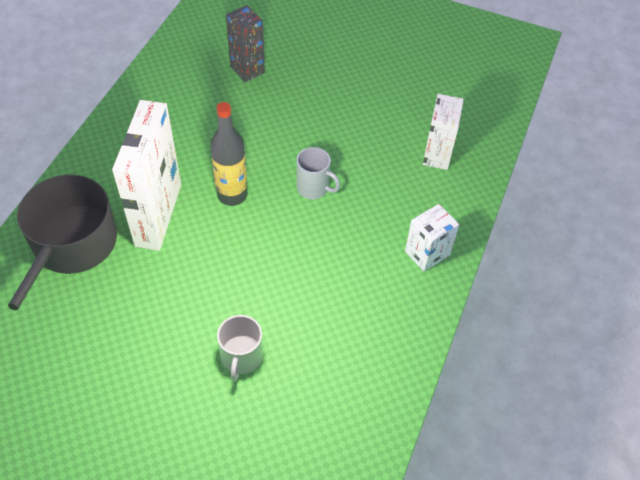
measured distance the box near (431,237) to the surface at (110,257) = 73 cm.
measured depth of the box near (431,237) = 174 cm.
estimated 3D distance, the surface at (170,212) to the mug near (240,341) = 38 cm.
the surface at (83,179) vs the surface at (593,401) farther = The surface at (593,401).
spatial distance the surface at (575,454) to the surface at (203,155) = 136 cm.
